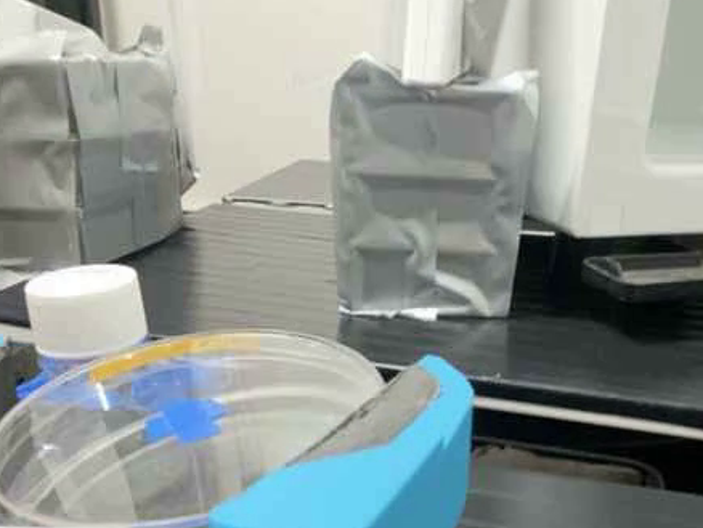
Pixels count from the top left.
### From where this photo was taken, how far away is point (424, 137)?
A: 6 inches B: 1 inch C: 13 inches D: 3 inches
C

### Need depth of point (450, 164) from the camera.
A: 2 inches B: 7 inches C: 13 inches D: 4 inches
C

### Which would the camera see as farther away: point (10, 130) or point (593, 265)?
A: point (10, 130) B: point (593, 265)
A

### What is the direct line distance between point (450, 164) and point (206, 312)?
A: 4 inches B: 6 inches C: 9 inches
B

### Work out which of point (206, 312) and point (549, 504) is closer to the camera.
A: point (549, 504) B: point (206, 312)
A

